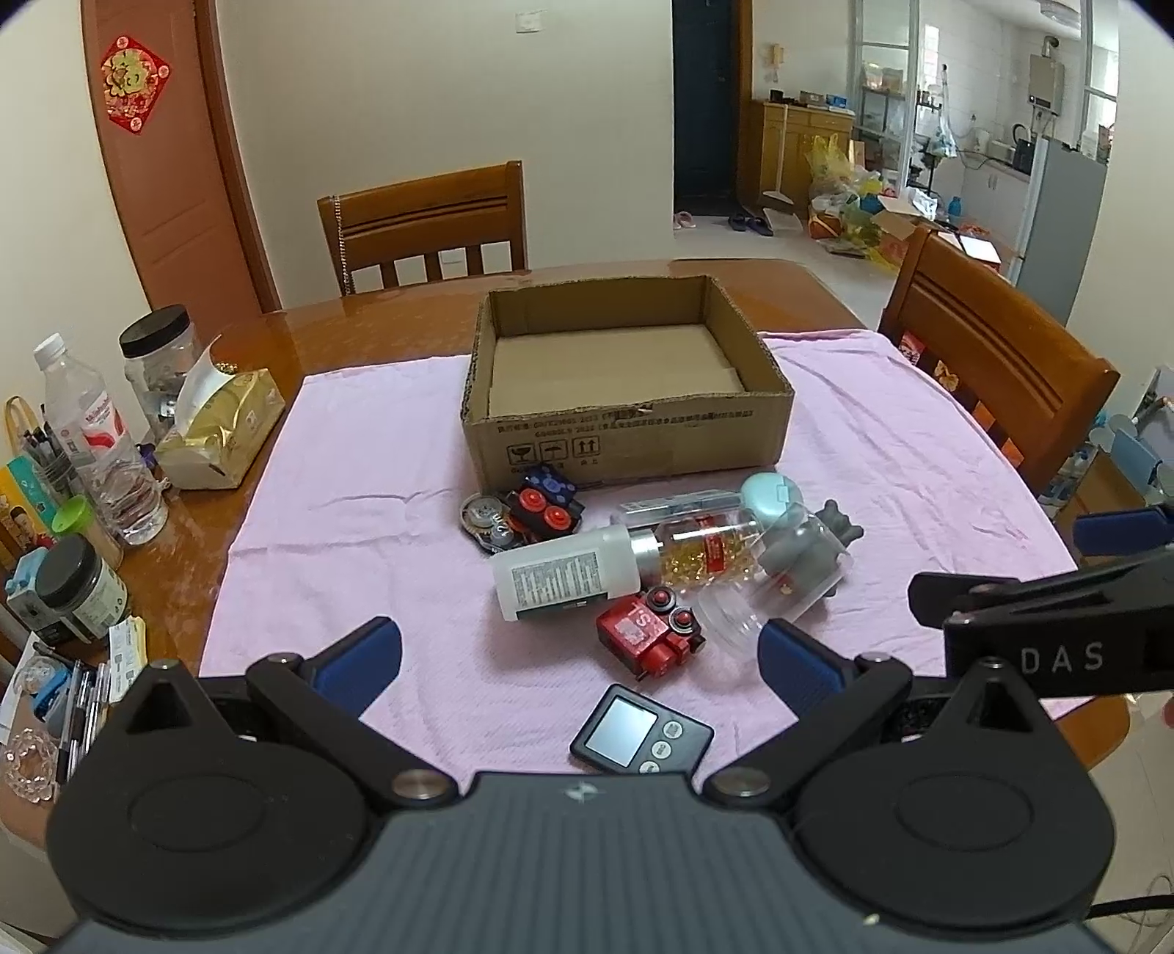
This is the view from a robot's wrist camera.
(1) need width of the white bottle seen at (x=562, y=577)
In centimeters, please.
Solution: roughly 3.7 centimeters
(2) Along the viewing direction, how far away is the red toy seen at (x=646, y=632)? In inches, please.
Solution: Estimated at 12.2 inches.
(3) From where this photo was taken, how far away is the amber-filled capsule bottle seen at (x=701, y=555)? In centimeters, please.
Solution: It's about 33.7 centimeters away.
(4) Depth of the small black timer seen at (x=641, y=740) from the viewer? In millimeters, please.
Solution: That's 280 millimeters.
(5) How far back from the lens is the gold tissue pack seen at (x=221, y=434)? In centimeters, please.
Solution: It's roughly 43.8 centimeters from the lens.
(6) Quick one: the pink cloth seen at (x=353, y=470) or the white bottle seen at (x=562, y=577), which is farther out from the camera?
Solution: I'd go with the pink cloth.
